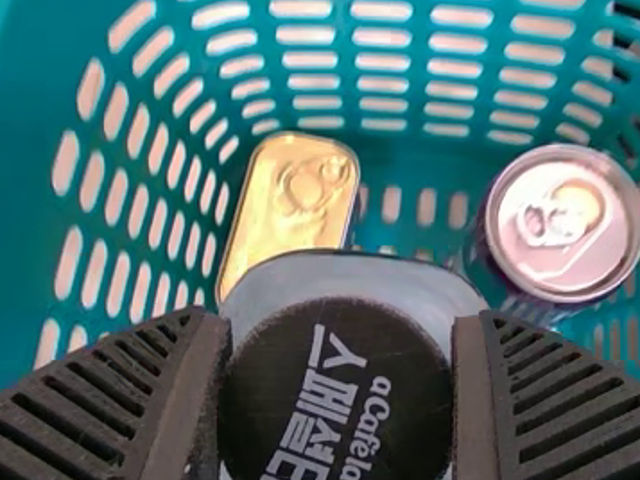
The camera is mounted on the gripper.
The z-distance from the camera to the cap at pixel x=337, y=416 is 111 millimetres.
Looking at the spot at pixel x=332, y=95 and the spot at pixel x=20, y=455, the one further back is the spot at pixel x=332, y=95.
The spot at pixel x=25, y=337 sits 236 millimetres from the camera.
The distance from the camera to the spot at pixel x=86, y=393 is 100 millimetres.
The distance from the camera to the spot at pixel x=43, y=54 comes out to 239 millimetres.
